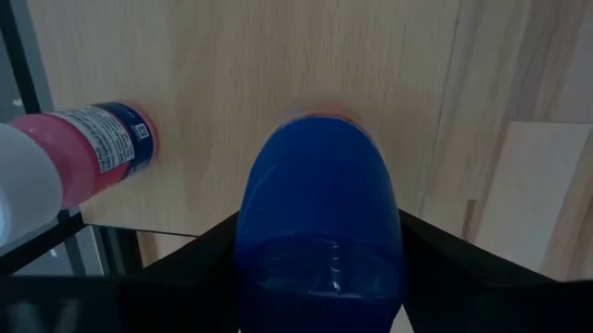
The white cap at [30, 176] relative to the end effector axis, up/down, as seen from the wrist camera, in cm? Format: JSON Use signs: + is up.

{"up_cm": 2.2}

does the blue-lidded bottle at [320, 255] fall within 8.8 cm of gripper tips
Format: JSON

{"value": true}

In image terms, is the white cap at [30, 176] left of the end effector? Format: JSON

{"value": true}

